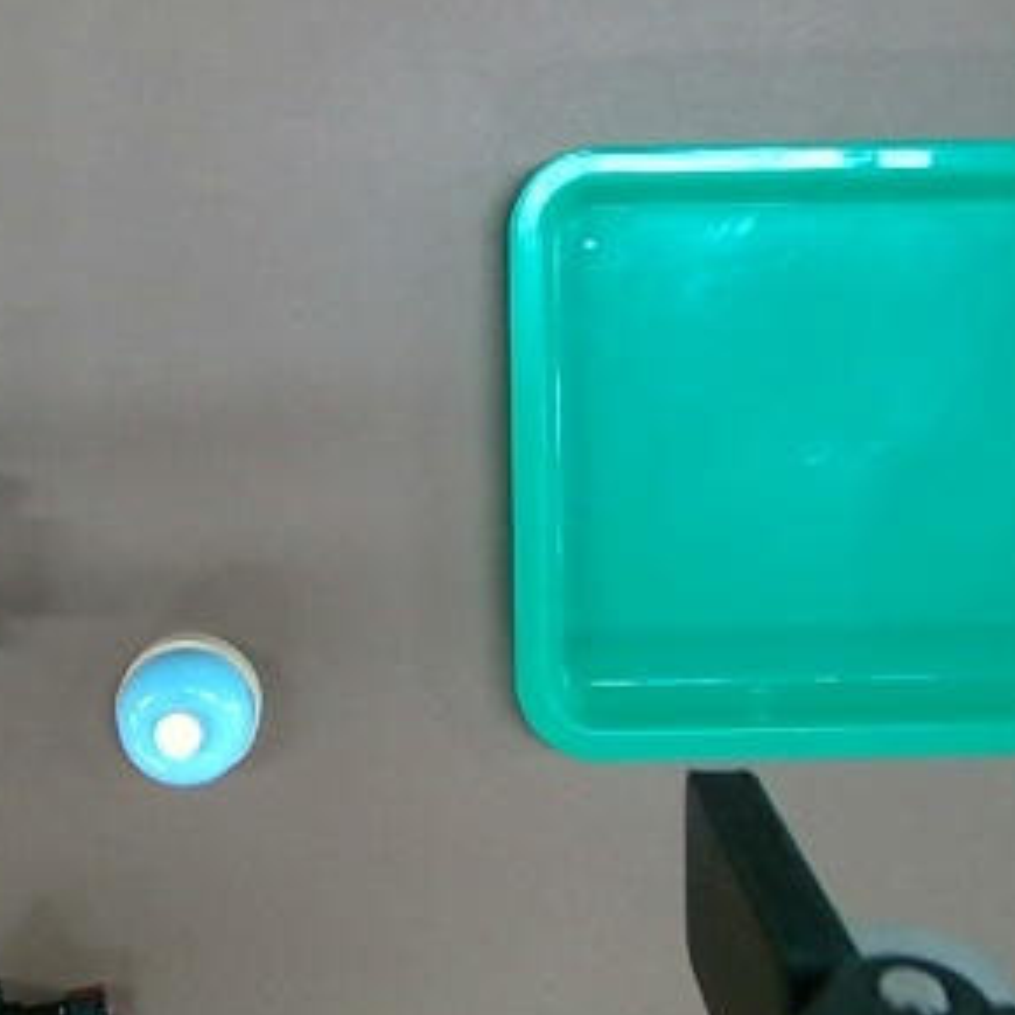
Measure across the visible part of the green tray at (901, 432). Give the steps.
Physical span ≈ 26.0 cm
Edge pixels: (897, 146), (907, 751)
Span in the image = √((907 − 897)² + (751 − 146)²) = 605 px
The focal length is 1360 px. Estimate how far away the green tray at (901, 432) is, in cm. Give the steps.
Distance from the camera = focal length × physical span / span in the image = 1360 × 26.0 / 605 = 58.4 cm
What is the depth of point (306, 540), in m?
0.610
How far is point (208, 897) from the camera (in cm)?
61.8
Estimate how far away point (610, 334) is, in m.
0.604
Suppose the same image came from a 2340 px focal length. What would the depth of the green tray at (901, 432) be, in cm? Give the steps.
Distance from the camera = focal length × physical span / span in the image = 2340 × 26.0 / 605 = 100.6 cm
